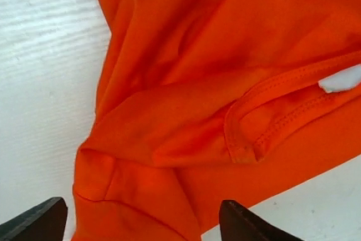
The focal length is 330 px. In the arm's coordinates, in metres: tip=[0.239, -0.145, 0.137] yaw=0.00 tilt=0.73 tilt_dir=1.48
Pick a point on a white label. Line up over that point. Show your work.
White label: pixel (343, 78)
Spot straight below the gripper: (137, 181)
Error right in the picture ≈ 0.138 m
Error up in the picture ≈ 0.066 m
Picture right, in the arm's axes = (cos(yaw), sin(yaw)) = (cos(0.00), sin(0.00)) = (1.000, 0.000)
Picture up, in the arm's axes = (-sin(yaw), cos(yaw)) = (0.000, 1.000)
Move = error right × picture right + error up × picture up = 0.138 × (1.000, 0.000) + 0.066 × (0.000, 1.000) = (0.138, 0.066) m
Target = tip + move = (0.239, -0.145) + (0.138, 0.066) = (0.377, -0.079) m
Distance to move = √(0.138² + 0.066²) = 0.153 m
Lined up before the move (within 0.02 m)? 0.153 ≥ 0.02, so no
